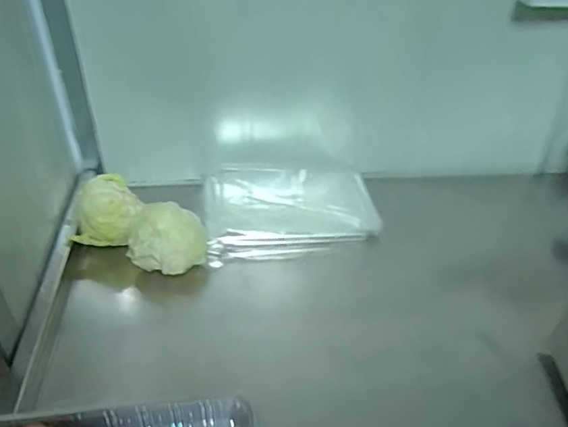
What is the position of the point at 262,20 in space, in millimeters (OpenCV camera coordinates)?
(-37, -321, 818)

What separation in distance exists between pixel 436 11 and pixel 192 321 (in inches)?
34.32

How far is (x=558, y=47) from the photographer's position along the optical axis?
0.897 meters

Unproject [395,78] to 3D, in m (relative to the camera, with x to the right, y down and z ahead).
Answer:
(0.215, -0.259, 0.944)

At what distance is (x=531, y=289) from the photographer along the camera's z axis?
1.140 metres

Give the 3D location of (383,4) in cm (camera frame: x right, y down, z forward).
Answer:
(15.7, -33.0, 77.6)

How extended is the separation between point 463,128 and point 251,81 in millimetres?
454

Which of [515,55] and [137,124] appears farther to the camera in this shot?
[137,124]

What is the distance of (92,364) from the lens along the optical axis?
4.036ft

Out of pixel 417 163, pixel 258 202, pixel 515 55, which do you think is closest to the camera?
pixel 258 202

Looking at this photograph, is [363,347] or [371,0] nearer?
[371,0]

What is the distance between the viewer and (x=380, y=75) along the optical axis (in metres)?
0.935

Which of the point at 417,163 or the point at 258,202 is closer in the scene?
the point at 258,202

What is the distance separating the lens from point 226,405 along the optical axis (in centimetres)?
42.7

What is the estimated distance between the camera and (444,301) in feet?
3.933

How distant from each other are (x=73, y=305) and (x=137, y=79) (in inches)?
22.23

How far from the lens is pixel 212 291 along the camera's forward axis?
1193mm

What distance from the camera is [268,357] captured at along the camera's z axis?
126.9 cm

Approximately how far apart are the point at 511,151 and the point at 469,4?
35.4 cm

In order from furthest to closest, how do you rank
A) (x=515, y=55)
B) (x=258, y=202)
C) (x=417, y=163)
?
(x=417, y=163) > (x=515, y=55) > (x=258, y=202)

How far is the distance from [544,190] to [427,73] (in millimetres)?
355

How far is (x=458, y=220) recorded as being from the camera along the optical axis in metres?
1.096

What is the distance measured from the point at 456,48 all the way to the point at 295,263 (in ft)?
1.927
